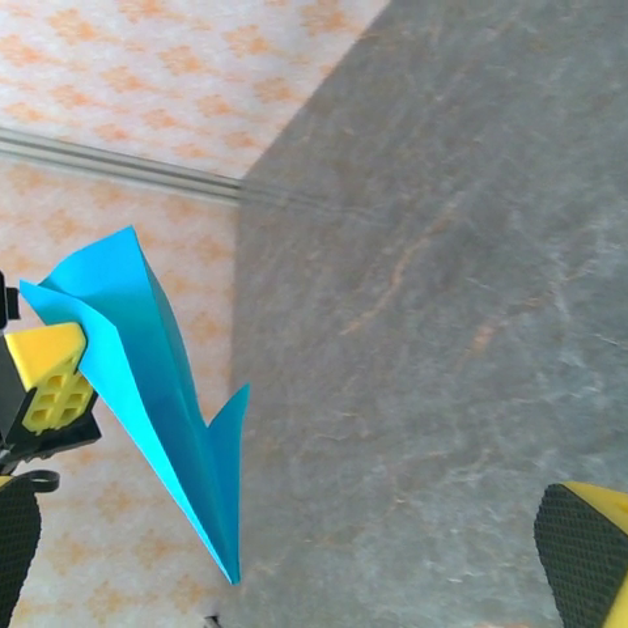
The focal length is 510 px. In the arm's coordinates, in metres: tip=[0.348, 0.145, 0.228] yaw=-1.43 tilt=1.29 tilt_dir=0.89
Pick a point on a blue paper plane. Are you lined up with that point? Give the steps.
Blue paper plane: at (105, 288)
Spot straight below the gripper: right of the image
Gap right in the image: about -0.180 m
Gap up in the image: about 0.102 m
Image right, in the arm's axes = (cos(yaw), sin(yaw)) = (cos(-1.43), sin(-1.43)) = (0.140, -0.990)
Image up, in the arm's axes = (-sin(yaw), cos(yaw)) = (0.990, 0.140)
Move = gap right * image right + gap up * image up = -0.180 * (0.140, -0.990) + 0.102 * (0.990, 0.140) = (0.076, 0.192) m
New position = tip + move = (0.348, 0.145) + (0.076, 0.192) = (0.424, 0.337) m
Distance to move = sqrt(0.076^2 + 0.192^2) = 0.206 m
Lined up (within 0.02 m)? 0.206 >= 0.02, so no
